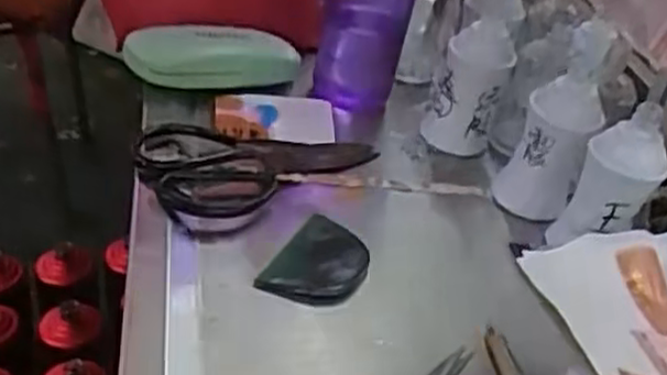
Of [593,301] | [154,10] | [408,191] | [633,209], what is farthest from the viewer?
[154,10]

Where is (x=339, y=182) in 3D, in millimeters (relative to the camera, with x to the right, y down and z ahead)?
(4, -3, 629)

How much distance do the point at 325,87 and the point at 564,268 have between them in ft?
1.08

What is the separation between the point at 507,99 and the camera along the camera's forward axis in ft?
2.30

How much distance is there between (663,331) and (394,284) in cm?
16.5

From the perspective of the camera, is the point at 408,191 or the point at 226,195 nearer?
the point at 226,195

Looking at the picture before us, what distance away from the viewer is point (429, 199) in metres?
0.64

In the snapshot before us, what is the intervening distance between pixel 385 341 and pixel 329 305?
0.04 m

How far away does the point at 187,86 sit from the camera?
67.3 centimetres

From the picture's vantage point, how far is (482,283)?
1.792ft

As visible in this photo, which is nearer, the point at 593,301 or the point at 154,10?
the point at 593,301

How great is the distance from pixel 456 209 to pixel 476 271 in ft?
0.26

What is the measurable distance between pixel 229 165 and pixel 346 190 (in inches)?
3.63

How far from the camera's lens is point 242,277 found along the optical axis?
0.51m

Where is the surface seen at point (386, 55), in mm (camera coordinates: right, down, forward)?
(49, -120, 764)

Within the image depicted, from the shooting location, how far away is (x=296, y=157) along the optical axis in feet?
2.06

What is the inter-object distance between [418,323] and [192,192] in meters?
0.18

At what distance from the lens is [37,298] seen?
1090mm

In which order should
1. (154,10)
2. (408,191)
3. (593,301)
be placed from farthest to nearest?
(154,10), (408,191), (593,301)

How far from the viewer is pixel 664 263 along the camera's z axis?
509 millimetres

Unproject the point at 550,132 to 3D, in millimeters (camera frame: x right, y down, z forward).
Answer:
(159, -39, 608)

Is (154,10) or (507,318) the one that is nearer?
(507,318)

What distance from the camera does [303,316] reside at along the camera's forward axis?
0.49 meters
